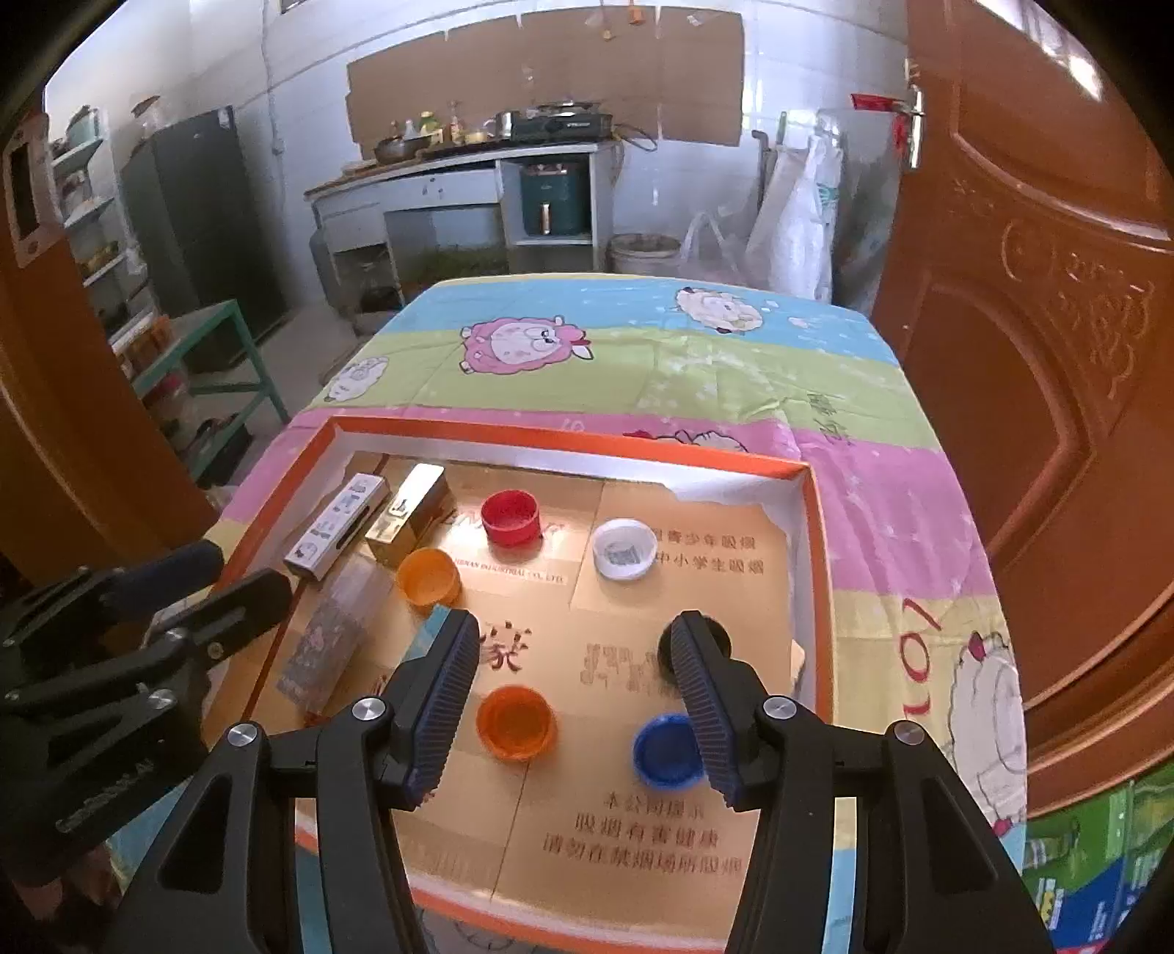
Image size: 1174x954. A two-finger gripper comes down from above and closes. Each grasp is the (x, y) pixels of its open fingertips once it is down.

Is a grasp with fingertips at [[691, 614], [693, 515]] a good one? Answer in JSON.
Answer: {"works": false, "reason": "misses"}

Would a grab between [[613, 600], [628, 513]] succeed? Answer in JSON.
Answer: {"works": true}

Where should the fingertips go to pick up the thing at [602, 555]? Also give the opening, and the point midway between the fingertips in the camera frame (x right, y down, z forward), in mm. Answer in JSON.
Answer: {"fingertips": [[570, 553], [677, 555]], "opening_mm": 52, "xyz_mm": [22, 25, 218]}

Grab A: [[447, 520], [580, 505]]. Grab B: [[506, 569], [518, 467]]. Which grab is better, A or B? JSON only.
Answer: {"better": "A", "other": "blocked"}

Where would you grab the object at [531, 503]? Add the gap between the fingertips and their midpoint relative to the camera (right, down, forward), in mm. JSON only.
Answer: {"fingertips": [[464, 534], [558, 508]], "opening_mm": 52, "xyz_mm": [-36, 10, 237]}

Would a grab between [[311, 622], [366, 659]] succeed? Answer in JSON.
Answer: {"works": true}

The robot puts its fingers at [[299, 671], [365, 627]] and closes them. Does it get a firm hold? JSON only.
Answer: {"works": false, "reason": "too_narrow"}

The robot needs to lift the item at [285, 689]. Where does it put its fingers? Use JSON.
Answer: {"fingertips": [[313, 604], [395, 631]]}

